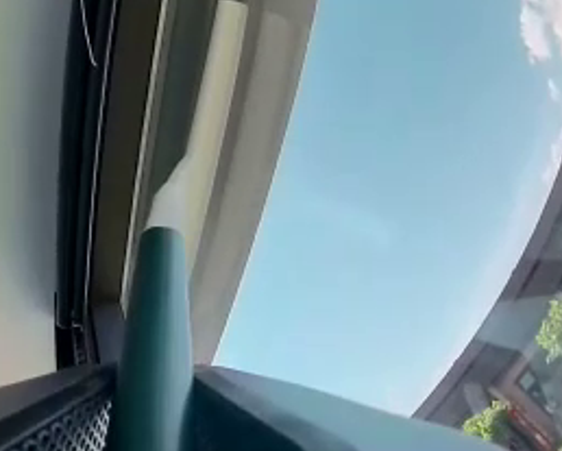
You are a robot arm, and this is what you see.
What's the camera's distance to the surface at (107, 334) (centimeters)? Round it.
44
how far is the surface at (340, 430) from the surface at (27, 319) in real life
Answer in centimeters. Round it.
67
camera distance: the surface at (27, 319) less than the surface at (125, 447)? (Y/N)
N
What is the depth value of the surface at (53, 238) (centimeters)? Round it.
47
If I'm looking through this camera, how far away is the surface at (88, 129) (centimeters)? Round it.
32
Distance from camera: which is greater, the surface at (340, 430) or the surface at (88, 340)?
surface at (88, 340)
